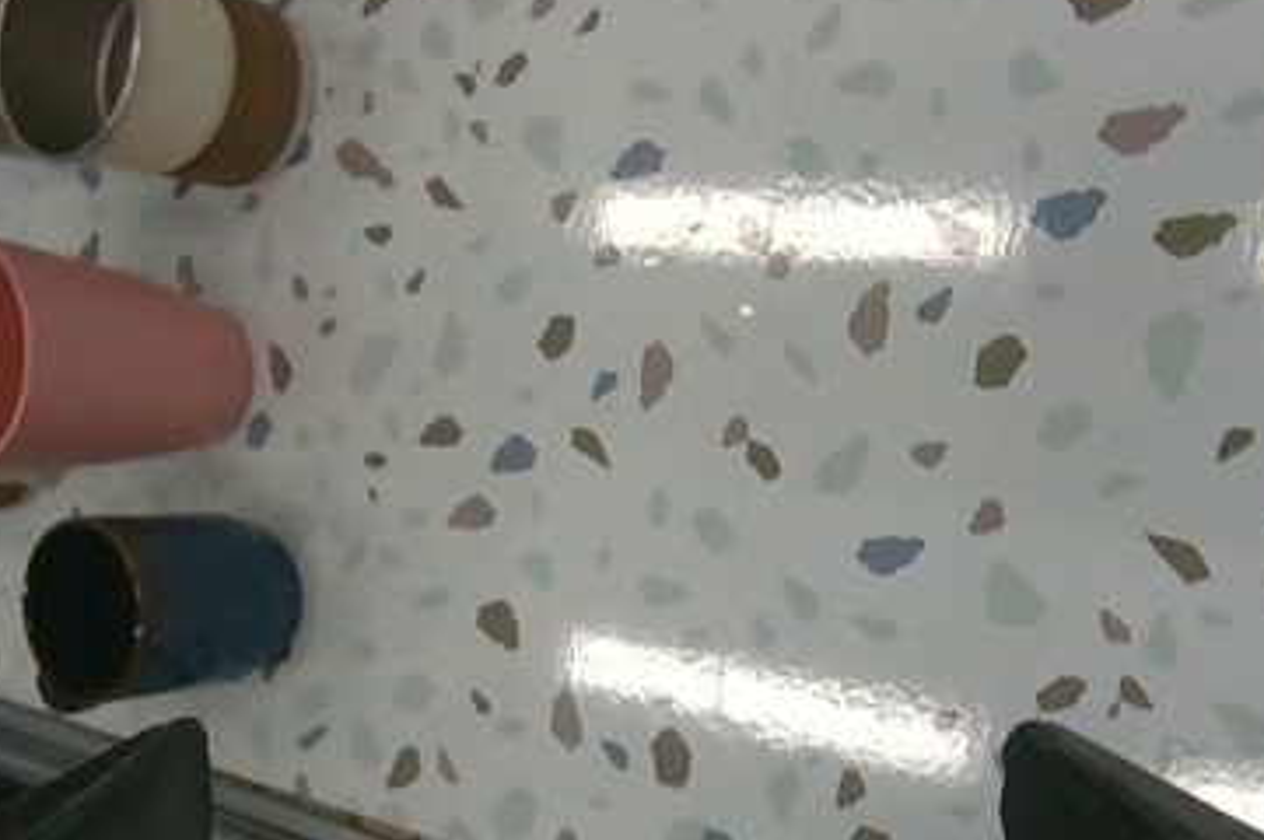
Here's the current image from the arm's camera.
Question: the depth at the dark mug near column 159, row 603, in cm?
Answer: 44.9 centimetres

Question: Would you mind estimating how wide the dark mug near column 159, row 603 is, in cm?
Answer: 5.9 centimetres

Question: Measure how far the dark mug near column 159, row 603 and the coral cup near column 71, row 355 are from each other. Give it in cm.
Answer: 8.5 centimetres

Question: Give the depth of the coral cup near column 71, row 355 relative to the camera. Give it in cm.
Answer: 44.4 centimetres

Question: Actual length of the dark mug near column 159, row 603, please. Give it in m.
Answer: 0.093 metres

